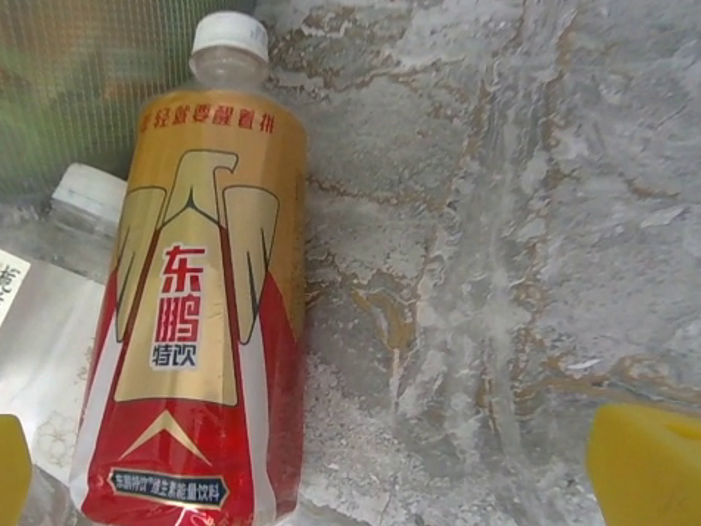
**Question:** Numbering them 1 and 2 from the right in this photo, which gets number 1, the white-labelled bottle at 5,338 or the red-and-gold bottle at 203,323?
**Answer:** the red-and-gold bottle

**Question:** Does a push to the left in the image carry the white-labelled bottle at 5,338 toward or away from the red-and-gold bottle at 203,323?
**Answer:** away from

